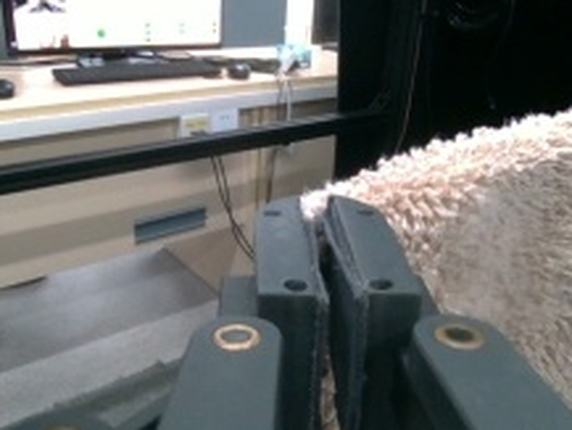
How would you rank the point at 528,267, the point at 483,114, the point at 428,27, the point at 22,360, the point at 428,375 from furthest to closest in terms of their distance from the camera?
the point at 22,360
the point at 483,114
the point at 428,27
the point at 528,267
the point at 428,375

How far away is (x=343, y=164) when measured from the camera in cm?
146.6

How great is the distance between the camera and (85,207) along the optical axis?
136.6cm

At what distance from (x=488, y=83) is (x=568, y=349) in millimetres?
1325

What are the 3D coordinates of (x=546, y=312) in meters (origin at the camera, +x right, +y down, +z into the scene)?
(0.076, 0.029, 0.171)

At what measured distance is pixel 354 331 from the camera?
0.08m

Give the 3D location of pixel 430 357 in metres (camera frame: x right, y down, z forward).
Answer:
(0.017, 0.017, 0.069)

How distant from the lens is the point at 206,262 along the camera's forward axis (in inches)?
76.53

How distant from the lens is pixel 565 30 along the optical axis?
47.98 inches

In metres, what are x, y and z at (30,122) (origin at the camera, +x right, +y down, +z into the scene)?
(-0.531, -0.191, 1.157)

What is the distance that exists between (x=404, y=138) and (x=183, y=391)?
1.39 metres

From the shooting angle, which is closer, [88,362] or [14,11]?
[14,11]

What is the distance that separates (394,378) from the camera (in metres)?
0.08

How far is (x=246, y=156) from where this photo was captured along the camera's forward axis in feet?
5.26

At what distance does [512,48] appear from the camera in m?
1.32

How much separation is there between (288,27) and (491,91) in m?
3.58

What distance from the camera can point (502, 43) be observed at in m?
1.34

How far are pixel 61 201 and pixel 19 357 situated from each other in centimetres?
53.7

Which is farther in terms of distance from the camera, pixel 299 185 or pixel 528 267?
pixel 299 185

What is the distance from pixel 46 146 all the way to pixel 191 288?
0.86 metres

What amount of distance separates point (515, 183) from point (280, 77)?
148.8cm

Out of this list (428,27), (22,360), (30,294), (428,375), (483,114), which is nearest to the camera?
(428,375)

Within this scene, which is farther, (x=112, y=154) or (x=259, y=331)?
(x=112, y=154)
